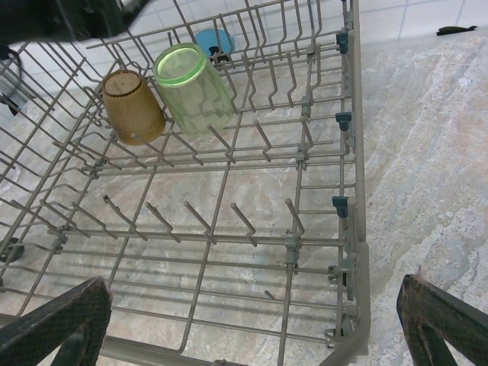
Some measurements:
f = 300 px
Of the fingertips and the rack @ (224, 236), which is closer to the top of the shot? The rack @ (224, 236).
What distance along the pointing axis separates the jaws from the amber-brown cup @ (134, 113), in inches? 12.0 inches.
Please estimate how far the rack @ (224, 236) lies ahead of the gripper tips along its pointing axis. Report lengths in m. 0.212 metres.
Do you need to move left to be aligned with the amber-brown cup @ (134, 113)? Yes.
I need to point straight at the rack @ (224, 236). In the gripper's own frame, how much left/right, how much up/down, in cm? 3.0 centimetres to the left, 13.3 centimetres down.
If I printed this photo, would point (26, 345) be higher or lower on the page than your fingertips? Lower.
